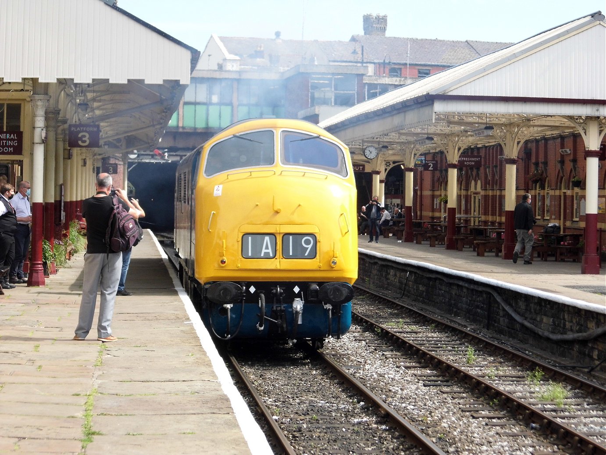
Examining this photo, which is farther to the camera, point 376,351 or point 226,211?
point 376,351

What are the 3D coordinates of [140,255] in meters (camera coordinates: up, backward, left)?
(-0.77, -23.34, 4.52)

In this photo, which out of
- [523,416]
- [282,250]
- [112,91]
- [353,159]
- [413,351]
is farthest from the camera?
[353,159]

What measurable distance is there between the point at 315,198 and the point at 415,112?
35.9ft

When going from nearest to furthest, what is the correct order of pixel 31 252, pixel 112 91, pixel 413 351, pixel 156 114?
pixel 413 351 < pixel 31 252 < pixel 112 91 < pixel 156 114

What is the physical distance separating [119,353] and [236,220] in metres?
2.24

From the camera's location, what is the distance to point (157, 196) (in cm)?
4362

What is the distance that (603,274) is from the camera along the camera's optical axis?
62.3 feet

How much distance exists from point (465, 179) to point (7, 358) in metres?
29.3

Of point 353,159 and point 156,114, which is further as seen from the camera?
point 353,159

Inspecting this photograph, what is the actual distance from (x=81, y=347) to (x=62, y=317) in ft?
7.83

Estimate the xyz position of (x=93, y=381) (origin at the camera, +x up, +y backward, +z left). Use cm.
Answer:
(-132, -723, 181)

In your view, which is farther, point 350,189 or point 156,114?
point 156,114

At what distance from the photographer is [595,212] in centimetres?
1895

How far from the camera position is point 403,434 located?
7480 millimetres

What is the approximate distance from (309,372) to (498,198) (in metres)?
22.2

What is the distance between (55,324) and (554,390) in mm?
5956

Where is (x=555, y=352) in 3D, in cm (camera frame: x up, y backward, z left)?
(-178, -1189, -358)

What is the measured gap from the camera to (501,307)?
44.9 ft

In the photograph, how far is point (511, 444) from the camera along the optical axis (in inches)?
291

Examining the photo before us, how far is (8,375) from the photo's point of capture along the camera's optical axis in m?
7.30

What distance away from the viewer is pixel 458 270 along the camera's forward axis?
60.2ft

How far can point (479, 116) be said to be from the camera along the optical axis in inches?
880
